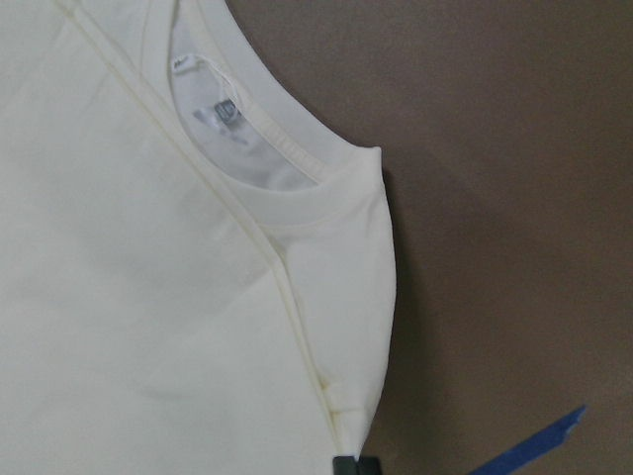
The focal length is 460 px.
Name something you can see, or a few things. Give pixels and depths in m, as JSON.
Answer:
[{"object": "collar", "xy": [287, 189], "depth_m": 0.252}]

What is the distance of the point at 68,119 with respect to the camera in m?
0.311

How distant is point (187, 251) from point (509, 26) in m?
0.215

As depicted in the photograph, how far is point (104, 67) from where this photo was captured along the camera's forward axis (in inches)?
11.92

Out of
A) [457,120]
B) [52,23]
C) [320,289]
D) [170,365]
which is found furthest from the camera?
[52,23]

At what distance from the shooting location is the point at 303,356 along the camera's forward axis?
21.1 cm

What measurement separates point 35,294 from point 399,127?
0.272 meters

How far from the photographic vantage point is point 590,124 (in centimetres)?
22.5

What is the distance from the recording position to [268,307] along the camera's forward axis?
241mm

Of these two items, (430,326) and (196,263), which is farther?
(196,263)

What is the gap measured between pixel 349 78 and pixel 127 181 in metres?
0.156

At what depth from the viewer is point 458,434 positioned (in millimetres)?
240

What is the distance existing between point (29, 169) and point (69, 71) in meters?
0.074

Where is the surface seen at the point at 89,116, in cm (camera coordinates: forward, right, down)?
(30.6, -15.3, -8.0)

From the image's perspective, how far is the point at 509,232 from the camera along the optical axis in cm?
23.4

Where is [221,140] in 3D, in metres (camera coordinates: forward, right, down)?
(0.278, -0.059, -0.058)

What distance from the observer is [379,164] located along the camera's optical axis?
0.250 m

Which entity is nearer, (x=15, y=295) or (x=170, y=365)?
(x=170, y=365)
